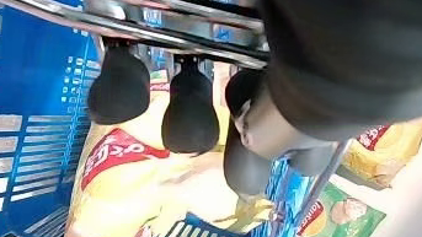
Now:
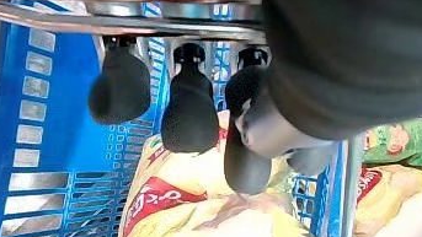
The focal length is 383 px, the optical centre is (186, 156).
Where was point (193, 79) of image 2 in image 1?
on the gripper
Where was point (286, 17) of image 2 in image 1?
on the gripper
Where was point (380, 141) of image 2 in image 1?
hidden
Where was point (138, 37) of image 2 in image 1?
on the gripper
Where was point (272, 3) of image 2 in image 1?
on the gripper
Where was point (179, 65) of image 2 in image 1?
on the gripper
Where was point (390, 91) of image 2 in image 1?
on the gripper
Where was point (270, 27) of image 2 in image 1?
on the gripper
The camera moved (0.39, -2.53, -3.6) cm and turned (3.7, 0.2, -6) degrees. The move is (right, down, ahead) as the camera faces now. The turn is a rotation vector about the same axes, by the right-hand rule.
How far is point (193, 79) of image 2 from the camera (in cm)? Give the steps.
Same point in image 1: it moves with the camera, so can't triangulate
Depth: about 13.0 cm
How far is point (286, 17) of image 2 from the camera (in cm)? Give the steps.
Same point in image 1: it moves with the camera, so can't triangulate
Depth: about 6.4 cm
